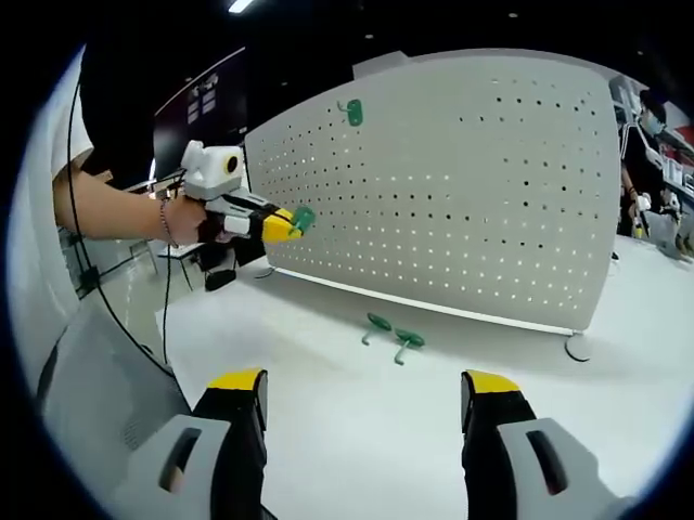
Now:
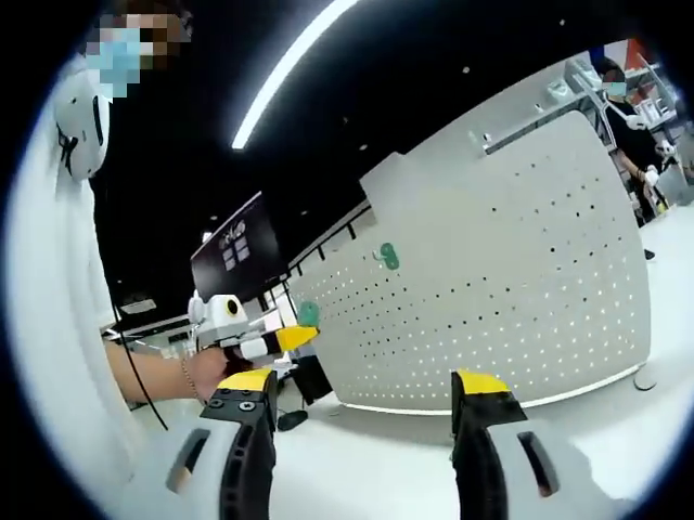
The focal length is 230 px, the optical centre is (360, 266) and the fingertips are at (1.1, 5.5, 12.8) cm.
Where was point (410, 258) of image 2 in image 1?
[375, 121]
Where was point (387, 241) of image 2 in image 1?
[357, 98]
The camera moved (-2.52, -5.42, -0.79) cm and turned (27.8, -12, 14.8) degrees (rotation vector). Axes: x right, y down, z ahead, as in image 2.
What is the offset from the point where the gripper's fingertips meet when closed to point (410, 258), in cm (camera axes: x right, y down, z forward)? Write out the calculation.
In image 1: (375, 121)
Lens distortion: too large to triangulate
Depth by eye: about 34.8 cm
Right of the camera = (x - centre x) * depth / focal length = (410 - 360) * 34.8 / 230 = 7.6 cm
Down from the camera = (y - centre y) * depth / focal length = (258 - 266) * 34.8 / 230 = -1.2 cm
Offset = (right, down, depth) - fingertips = (7.6, -1.2, 34.8) - (1.1, 5.5, 12.8) = (6.5, -6.7, 22.0) cm
Between the fingers? no
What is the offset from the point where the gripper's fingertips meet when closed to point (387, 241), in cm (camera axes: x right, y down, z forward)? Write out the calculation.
In image 1: (357, 98)
Lens distortion: too large to triangulate
Depth by eye: about 36.9 cm
Right of the camera = (x - centre x) * depth / focal length = (387 - 360) * 36.9 / 230 = 4.3 cm
Down from the camera = (y - centre y) * depth / focal length = (241 - 266) * 36.9 / 230 = -4.0 cm
Offset = (right, down, depth) - fingertips = (4.3, -4.0, 36.9) - (1.1, 5.5, 12.8) = (3.2, -9.5, 24.1) cm
Between the fingers? no
